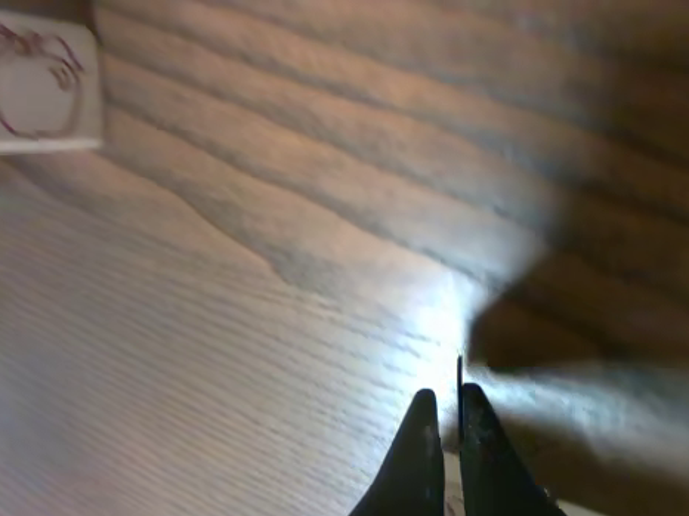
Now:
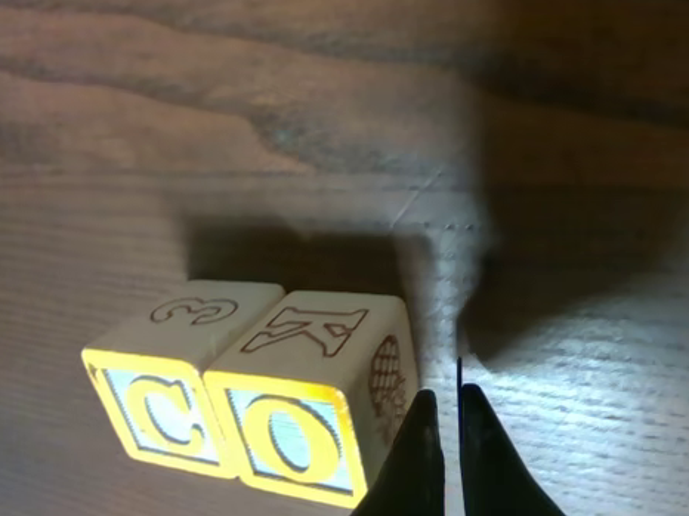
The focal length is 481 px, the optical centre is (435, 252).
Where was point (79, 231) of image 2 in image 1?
[327, 364]
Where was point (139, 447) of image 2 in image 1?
out of view
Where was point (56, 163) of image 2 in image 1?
[339, 301]
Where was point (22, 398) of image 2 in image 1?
[158, 473]
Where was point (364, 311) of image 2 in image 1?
out of view
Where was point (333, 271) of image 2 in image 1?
[619, 500]
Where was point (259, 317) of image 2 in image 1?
out of view
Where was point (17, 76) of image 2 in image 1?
[341, 219]
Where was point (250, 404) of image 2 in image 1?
out of view
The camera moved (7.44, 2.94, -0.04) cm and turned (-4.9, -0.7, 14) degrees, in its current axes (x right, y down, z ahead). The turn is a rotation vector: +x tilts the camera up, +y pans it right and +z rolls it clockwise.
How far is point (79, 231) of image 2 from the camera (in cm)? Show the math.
In image 1: (327, 364)
Lens distortion: small
Without the rotation = (327, 364) rotated by (4.9, 0.7, -14) degrees = (360, 343)
Parallax in x = 360 − 79 = 281 px
Pixels from centre = 360 − 435 = -75 px
Depth = (focal length × move right − pixels from centre × move ahead) ÷ parallax = (481 × 7.44 − (-75) × (-0.04)) ÷ 281 = (3578.64 − 3) ÷ 281 = 3575.64 ÷ 281 = 12.7 cm
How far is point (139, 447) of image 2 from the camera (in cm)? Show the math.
In image 1: out of view, so can't triangulate
Depth ≈ 10.5 cm
